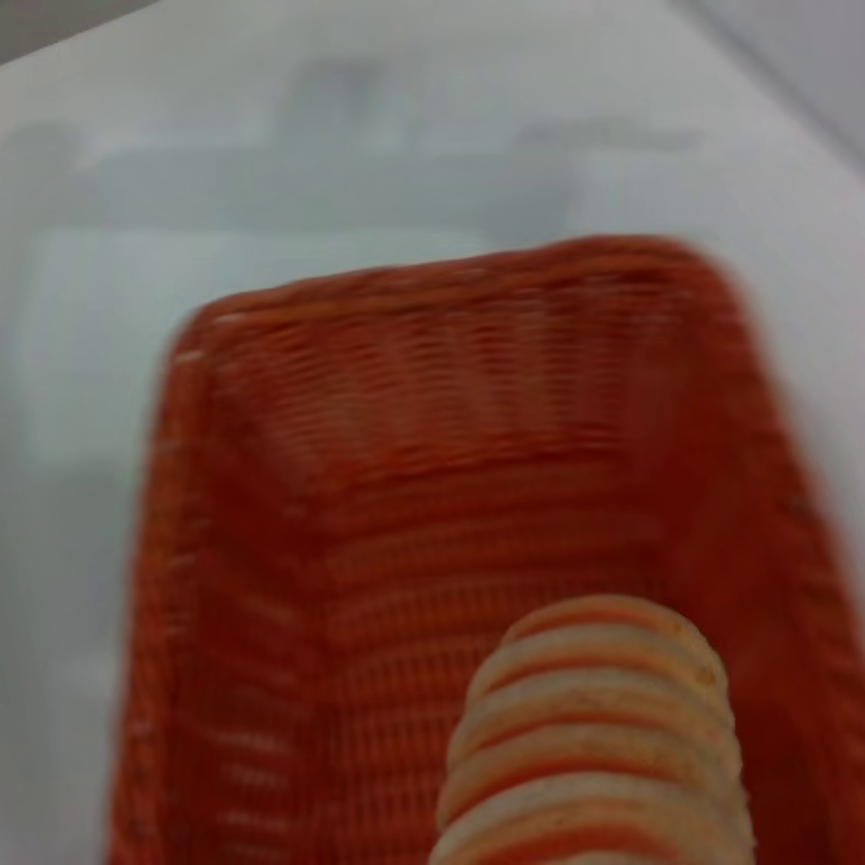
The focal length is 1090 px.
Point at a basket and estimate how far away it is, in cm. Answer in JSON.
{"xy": [476, 469], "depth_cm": 41.2}
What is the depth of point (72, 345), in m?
0.506
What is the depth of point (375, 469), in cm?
42.2
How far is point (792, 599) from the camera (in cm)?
29.9
